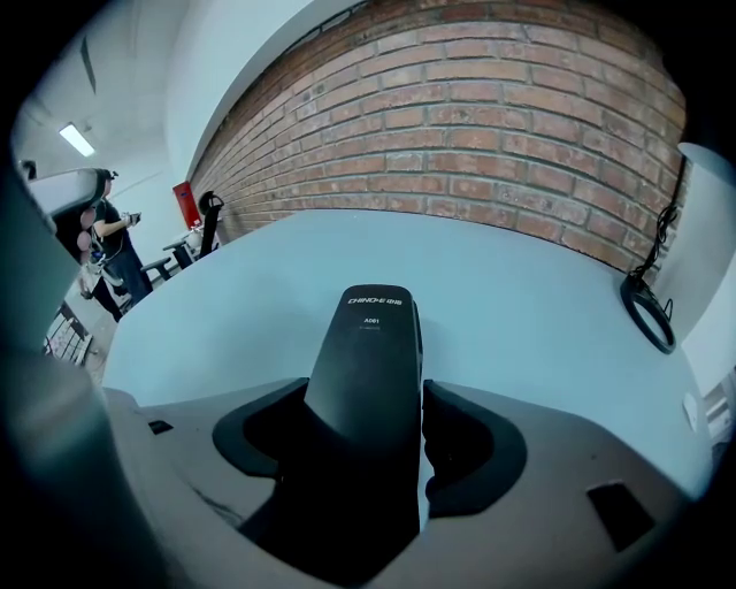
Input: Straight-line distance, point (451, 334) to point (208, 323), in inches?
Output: 12.6 in
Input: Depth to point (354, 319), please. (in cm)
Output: 11.2 cm
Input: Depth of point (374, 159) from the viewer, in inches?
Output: 17.2 in
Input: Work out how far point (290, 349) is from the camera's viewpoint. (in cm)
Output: 16.6 cm
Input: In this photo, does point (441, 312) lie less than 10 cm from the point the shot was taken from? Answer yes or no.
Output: No
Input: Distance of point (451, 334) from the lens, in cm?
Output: 16.2 cm
